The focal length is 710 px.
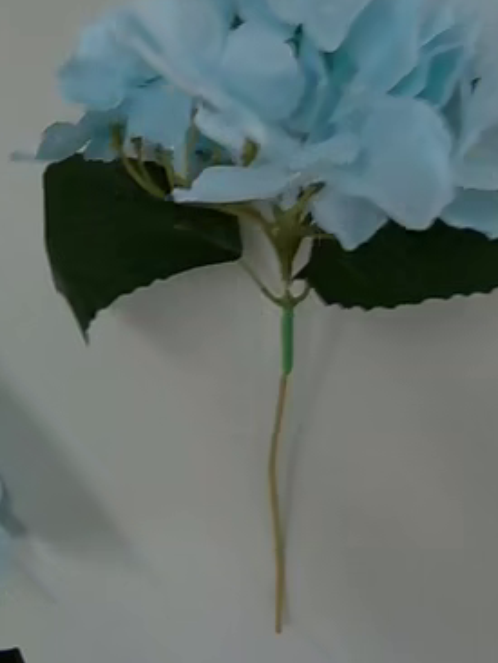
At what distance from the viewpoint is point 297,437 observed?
29.6cm

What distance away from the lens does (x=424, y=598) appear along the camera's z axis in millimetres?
292

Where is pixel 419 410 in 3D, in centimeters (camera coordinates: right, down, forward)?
(6.4, 3.0, 26.3)

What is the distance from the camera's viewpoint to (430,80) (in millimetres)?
167

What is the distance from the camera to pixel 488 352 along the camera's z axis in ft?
0.795

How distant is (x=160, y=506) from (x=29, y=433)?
83 mm

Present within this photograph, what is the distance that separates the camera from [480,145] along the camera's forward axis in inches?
6.60

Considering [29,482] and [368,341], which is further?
[29,482]

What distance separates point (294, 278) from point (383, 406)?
0.065 metres

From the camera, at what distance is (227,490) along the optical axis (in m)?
0.326

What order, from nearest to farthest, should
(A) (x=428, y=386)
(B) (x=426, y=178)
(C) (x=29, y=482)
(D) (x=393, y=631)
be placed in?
(B) (x=426, y=178)
(A) (x=428, y=386)
(D) (x=393, y=631)
(C) (x=29, y=482)

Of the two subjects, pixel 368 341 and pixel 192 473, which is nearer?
pixel 368 341

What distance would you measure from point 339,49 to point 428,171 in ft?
0.142

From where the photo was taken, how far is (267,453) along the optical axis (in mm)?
307

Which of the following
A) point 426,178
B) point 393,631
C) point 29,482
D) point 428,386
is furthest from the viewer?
point 29,482

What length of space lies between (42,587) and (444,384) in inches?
11.19

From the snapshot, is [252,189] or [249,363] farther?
[249,363]

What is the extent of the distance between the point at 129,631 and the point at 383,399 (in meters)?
0.222

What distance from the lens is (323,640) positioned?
329mm

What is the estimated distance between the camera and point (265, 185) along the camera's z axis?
0.174 meters

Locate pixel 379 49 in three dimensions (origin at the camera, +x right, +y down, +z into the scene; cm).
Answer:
(3.2, -6.8, 16.9)

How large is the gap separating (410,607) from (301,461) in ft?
0.254

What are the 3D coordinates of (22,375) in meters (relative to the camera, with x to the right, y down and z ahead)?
(-0.112, 0.022, 0.366)
